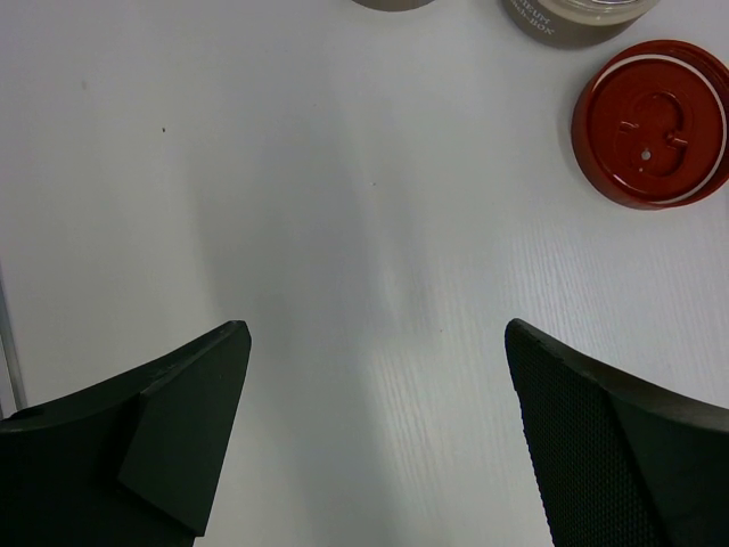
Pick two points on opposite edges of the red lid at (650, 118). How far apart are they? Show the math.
True size ≈ 11.6 cm
Edges: (650, 42), (650, 207)
Apparent size = 207 - 42 = 165 px
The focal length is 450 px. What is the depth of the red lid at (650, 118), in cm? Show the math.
Distance from the camera = focal length × true size / apparent size = 450 × 11.6 / 165 = 31.6 cm
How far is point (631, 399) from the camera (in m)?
0.08
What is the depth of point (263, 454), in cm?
31.0
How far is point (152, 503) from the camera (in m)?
0.09
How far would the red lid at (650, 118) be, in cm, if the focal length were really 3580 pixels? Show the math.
Distance from the camera = focal length × true size / apparent size = 3580 × 11.6 / 165 = 251.7 cm
